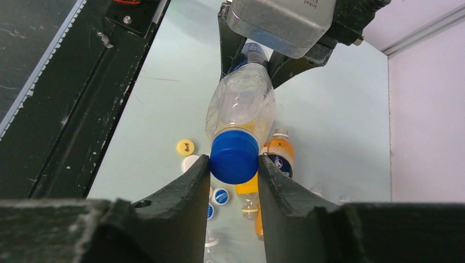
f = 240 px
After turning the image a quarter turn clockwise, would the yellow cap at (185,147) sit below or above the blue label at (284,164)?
above
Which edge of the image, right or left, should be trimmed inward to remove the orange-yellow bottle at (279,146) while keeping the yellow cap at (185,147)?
right
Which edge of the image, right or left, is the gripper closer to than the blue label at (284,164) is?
left
